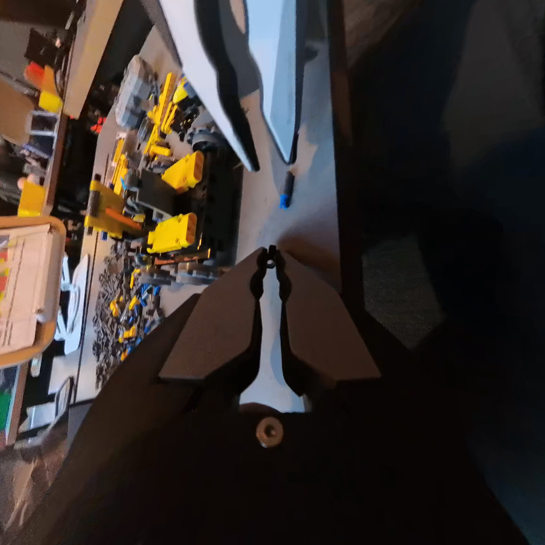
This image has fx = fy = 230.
<question>Which is the more distant of the surface at (x=290, y=497) and the pin at (x=287, y=188)?
(1) the surface at (x=290, y=497)
(2) the pin at (x=287, y=188)</question>
<answer>2</answer>
<question>If you stretched a string from the surface at (x=8, y=78) straight to the pin at (x=287, y=188), how long would it be?
(1) 1368.5 centimetres
(2) 386.0 centimetres
(3) 726.8 centimetres
(4) 205.0 centimetres</question>
<answer>3</answer>
<question>whats closer to the camera the surface at (x=492, y=494) or the surface at (x=120, y=5)
(1) the surface at (x=120, y=5)
(2) the surface at (x=492, y=494)</question>
<answer>2</answer>
<question>does the surface at (x=8, y=78) exceed 300 centimetres in distance from the camera
(1) No
(2) Yes</question>
<answer>2</answer>
<question>Estimate the distance from the camera to the surface at (x=352, y=363).
(1) 14.5 centimetres
(2) 6.8 centimetres
(3) 30.8 centimetres</question>
<answer>2</answer>
<question>how far between the surface at (x=509, y=400) and the surface at (x=290, y=497)
(1) 143.6 centimetres
(2) 34.3 centimetres
(3) 70.2 centimetres
(4) 16.8 centimetres</question>
<answer>4</answer>
<question>please estimate depth for the surface at (x=509, y=400)
(1) 13.4 centimetres
(2) 6.7 centimetres
(3) 53.7 centimetres
(4) 26.8 centimetres</question>
<answer>1</answer>
